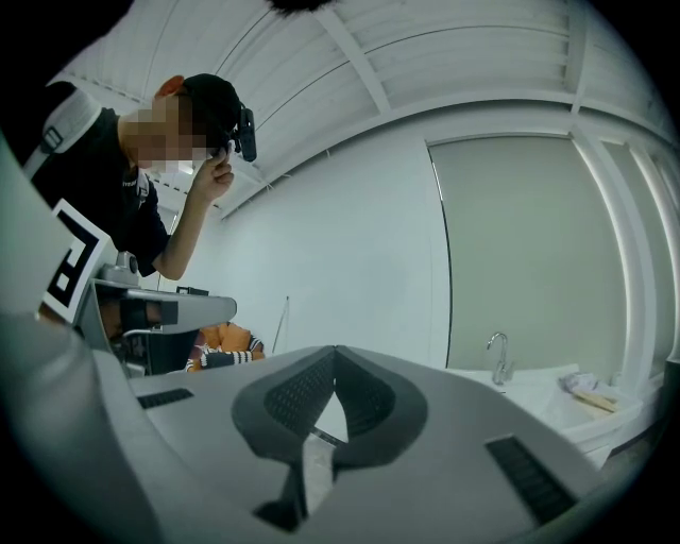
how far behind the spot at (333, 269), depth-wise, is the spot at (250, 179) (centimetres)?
Close to 82.7 cm.
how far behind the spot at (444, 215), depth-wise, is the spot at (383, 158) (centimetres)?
Close to 22.1 cm.
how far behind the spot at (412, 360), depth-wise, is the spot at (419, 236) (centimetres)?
Close to 13.8 cm.
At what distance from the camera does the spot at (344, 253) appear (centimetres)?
It's roughly 114.6 cm from the lens.
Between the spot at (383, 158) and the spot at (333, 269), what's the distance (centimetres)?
It comes to 101.6 cm.
